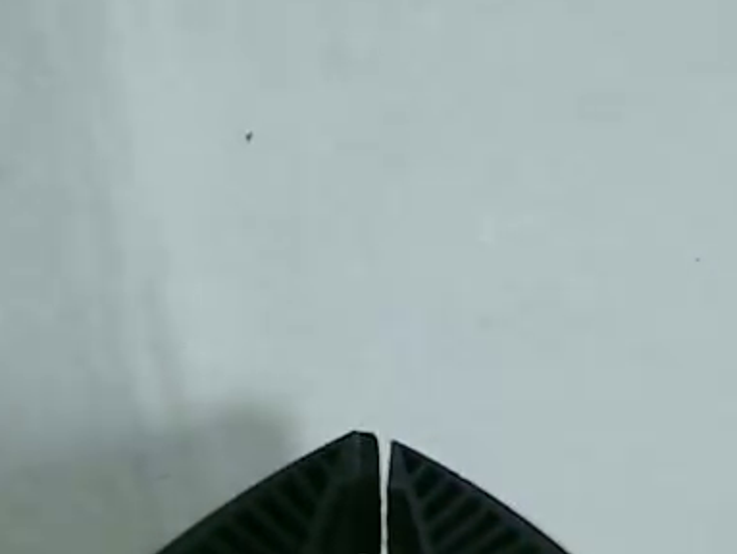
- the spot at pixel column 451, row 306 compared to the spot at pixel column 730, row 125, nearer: the spot at pixel column 451, row 306
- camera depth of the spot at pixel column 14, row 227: 122 millimeters
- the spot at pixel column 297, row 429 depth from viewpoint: 133 millimeters
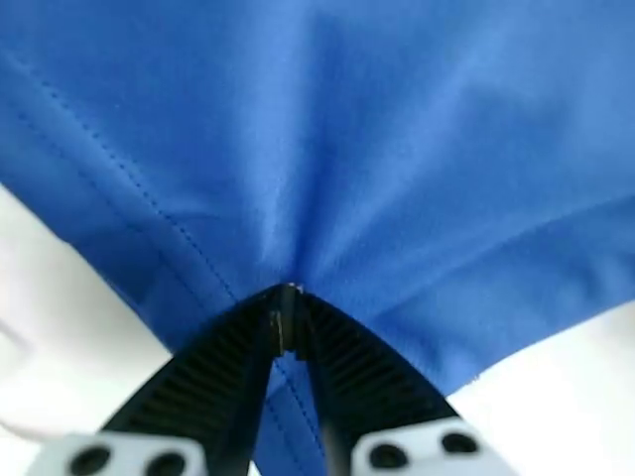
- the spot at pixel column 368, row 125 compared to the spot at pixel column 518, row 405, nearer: the spot at pixel column 368, row 125
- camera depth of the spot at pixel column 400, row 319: 135 millimeters
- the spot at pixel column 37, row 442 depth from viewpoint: 132 millimeters
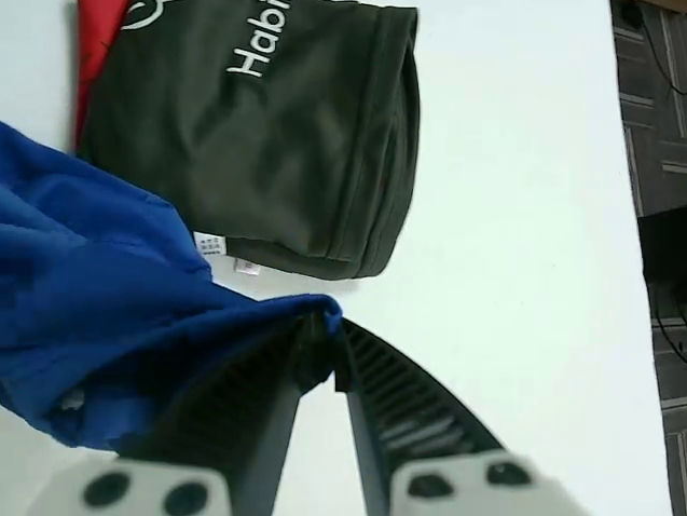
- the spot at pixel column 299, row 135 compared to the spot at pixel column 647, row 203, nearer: the spot at pixel column 299, row 135
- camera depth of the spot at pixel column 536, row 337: 360 millimeters
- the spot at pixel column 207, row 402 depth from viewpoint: 97 millimeters
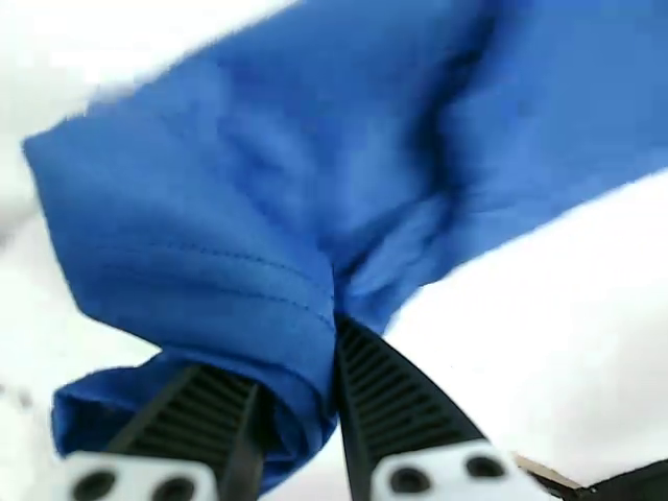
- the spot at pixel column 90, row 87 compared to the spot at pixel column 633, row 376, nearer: the spot at pixel column 90, row 87
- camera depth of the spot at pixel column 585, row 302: 209 millimeters
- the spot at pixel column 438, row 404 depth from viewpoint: 89 millimeters
